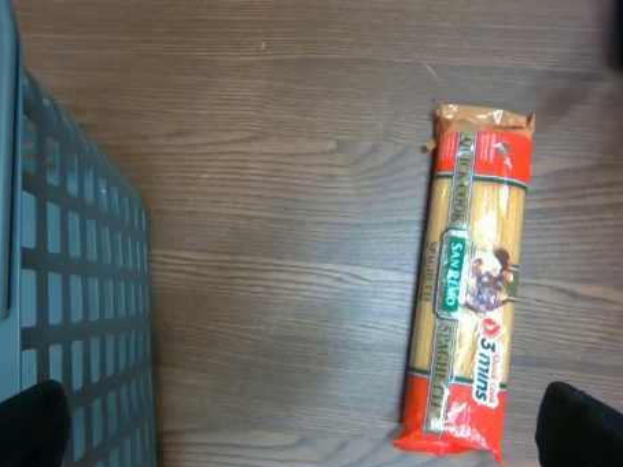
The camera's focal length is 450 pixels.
> The gripper should point straight at the basket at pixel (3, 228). How far must it move in each in-plane direction (inches)? No need to be exact.
Left by 4 inches / up by 0 inches
> how far ahead along the gripper direction is the basket
Report lengths in inches. No need to be exact.
3 inches
